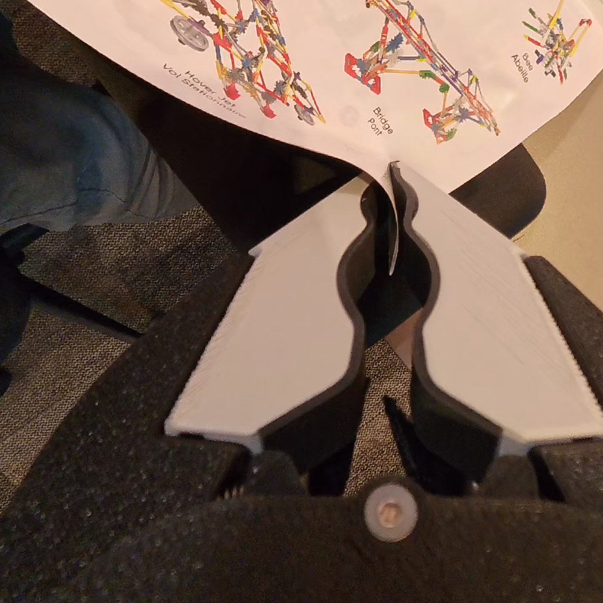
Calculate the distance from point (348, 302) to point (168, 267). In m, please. 1.103 metres
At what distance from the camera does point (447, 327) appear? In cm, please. 7.8 centimetres
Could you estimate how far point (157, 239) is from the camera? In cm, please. 113.2 centimetres
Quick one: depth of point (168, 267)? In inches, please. 45.1 inches
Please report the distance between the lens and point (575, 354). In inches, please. 2.7 inches
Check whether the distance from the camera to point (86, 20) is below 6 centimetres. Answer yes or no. no
